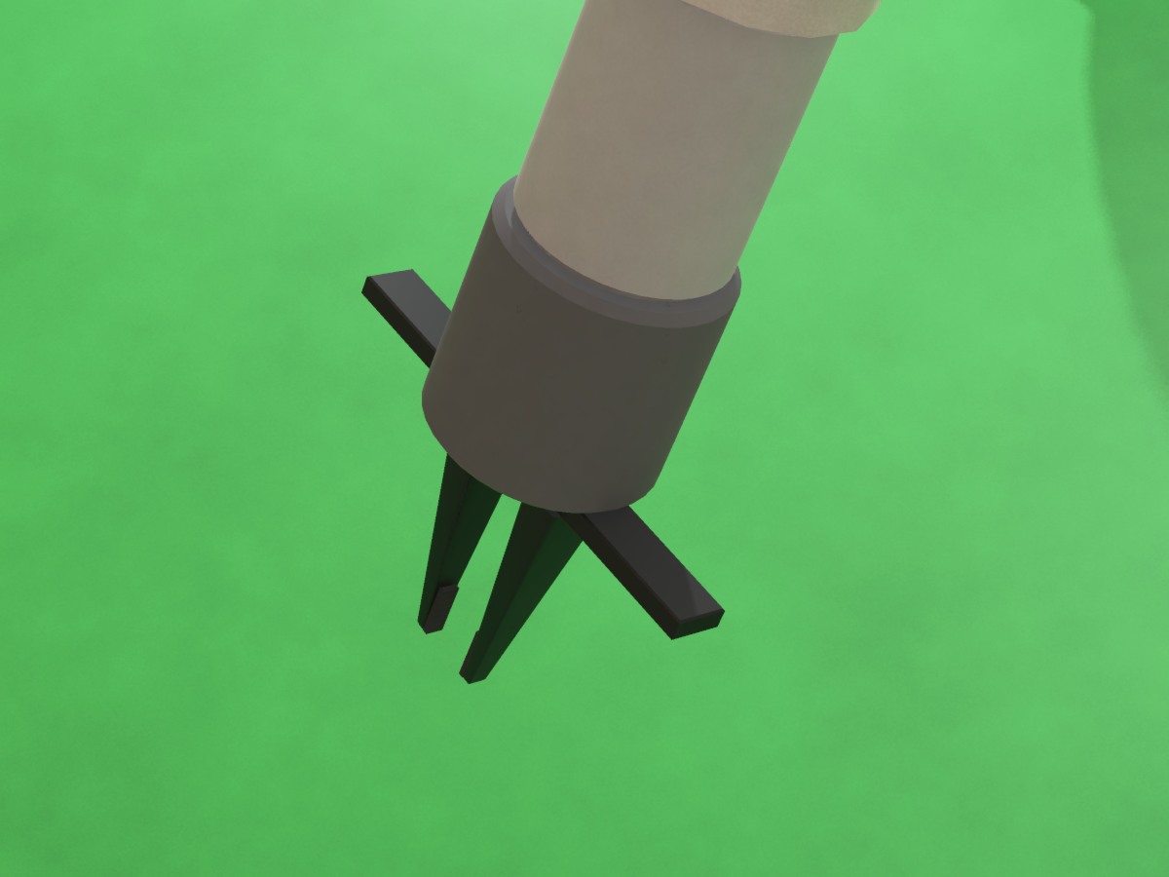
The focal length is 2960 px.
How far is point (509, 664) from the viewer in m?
0.898

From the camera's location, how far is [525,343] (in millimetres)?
649

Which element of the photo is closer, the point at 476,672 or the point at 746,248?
the point at 476,672

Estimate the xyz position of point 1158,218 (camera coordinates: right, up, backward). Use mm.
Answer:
(194, 74, -1004)

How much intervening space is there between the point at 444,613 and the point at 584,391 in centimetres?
10.6

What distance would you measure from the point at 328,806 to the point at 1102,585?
24.9 centimetres

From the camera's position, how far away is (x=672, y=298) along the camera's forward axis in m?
0.642

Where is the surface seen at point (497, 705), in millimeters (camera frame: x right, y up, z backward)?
(-26, -80, -890)

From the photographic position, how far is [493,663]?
725 mm

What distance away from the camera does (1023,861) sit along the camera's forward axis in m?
0.867

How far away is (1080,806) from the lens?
2.879 ft

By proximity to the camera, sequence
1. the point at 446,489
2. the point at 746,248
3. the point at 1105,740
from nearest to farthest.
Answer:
the point at 446,489 → the point at 1105,740 → the point at 746,248

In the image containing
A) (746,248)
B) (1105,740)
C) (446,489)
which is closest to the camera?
(446,489)

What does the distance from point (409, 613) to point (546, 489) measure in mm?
248

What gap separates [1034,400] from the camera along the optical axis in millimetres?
960

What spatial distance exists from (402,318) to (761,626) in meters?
0.234

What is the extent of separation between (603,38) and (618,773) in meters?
0.320

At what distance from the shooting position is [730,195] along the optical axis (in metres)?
0.628

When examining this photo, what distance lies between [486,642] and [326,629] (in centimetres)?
19.4

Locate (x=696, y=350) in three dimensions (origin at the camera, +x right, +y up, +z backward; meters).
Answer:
(0.025, 0.019, -0.654)

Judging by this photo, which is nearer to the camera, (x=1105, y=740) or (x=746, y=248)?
(x=1105, y=740)

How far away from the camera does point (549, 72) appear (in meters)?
1.031
